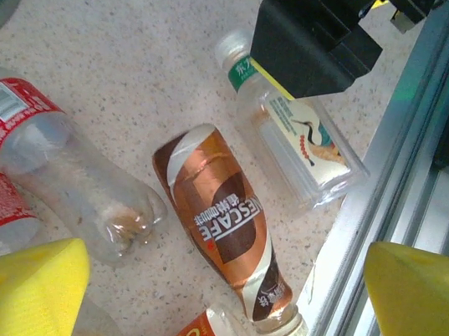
Input: In which direction, leftward or rightward from the camera, would a sideways sweep of the metal frame rail at pixel 404,181 bring it into contact with the brown bottle at pixel 221,231? Answer in JSON.
Output: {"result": "leftward"}
Input: Which side of the metal frame rail at pixel 404,181 needs a block so the brown bottle at pixel 221,231 can't slide sideways into it, right or left, from the camera's view? Answer in JSON.
Output: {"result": "left"}
